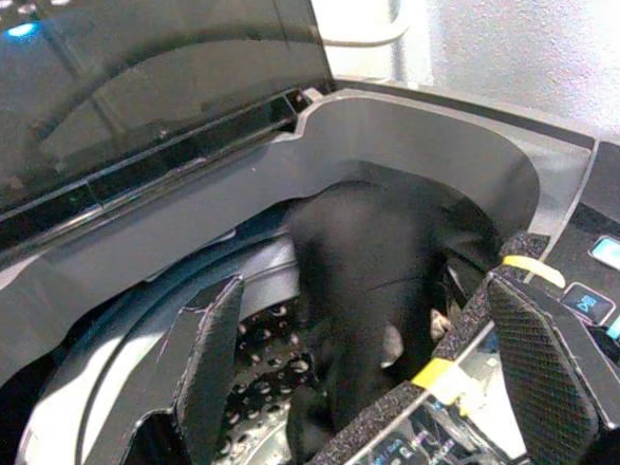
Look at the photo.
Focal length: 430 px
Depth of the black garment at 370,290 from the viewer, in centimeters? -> 27.7 cm
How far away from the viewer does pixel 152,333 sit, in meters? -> 0.439 m
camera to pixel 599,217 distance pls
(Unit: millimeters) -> 204 mm
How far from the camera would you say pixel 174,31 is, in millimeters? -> 359 mm
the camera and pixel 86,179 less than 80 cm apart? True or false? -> true
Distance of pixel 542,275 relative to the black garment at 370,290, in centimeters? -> 11.2 cm
